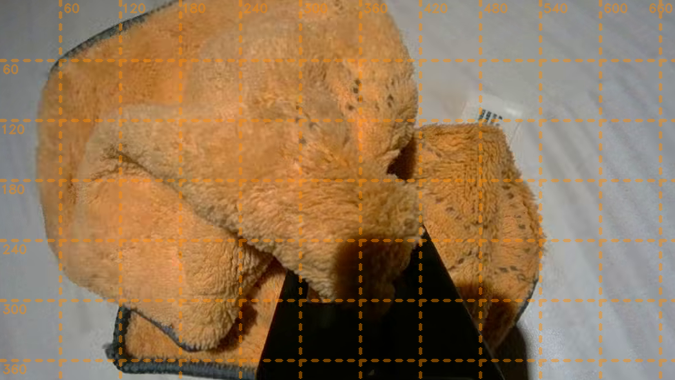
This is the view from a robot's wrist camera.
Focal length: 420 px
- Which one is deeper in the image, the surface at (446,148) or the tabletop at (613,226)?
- the tabletop at (613,226)
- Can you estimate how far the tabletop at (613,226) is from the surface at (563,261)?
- about 0.021 metres
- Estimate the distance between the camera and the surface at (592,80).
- about 0.168 metres
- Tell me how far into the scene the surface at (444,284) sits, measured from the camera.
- about 0.091 metres
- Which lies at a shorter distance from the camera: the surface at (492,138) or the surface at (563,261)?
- the surface at (492,138)
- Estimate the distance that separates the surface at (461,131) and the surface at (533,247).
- about 0.039 metres
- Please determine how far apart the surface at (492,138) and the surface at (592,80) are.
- about 0.075 metres
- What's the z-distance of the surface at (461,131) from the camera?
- about 0.126 metres
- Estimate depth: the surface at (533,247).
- about 0.123 metres
